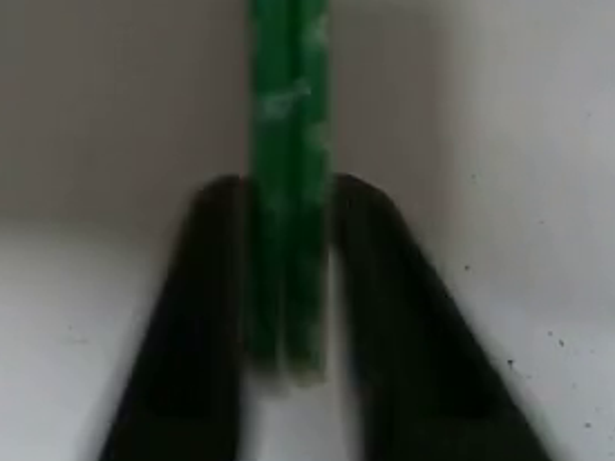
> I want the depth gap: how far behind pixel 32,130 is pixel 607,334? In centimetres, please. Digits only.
2.3
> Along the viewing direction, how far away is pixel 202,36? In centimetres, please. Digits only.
14.2
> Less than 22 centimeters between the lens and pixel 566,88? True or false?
True
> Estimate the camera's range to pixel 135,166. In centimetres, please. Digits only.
14.7
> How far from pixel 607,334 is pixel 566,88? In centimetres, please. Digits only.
5.6
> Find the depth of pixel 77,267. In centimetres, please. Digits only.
15.3
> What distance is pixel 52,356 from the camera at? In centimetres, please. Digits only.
15.8
